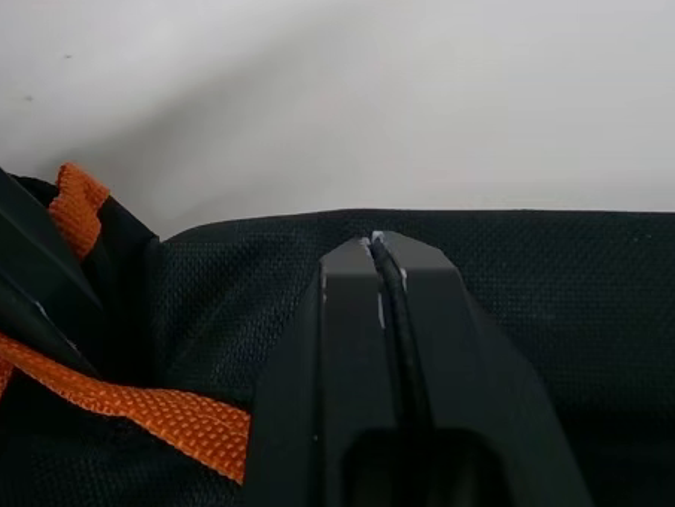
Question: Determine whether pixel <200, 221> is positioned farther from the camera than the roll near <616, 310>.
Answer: Yes.

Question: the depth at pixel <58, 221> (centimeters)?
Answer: It's 11.4 cm away.

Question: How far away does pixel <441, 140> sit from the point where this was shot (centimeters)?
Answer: The camera is 13.6 cm from pixel <441, 140>.

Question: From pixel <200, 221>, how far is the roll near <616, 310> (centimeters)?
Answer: Looks like 8.5 cm.

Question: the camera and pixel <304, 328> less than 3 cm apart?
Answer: No.

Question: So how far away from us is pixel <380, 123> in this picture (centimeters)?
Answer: 14.0 cm, roughly.

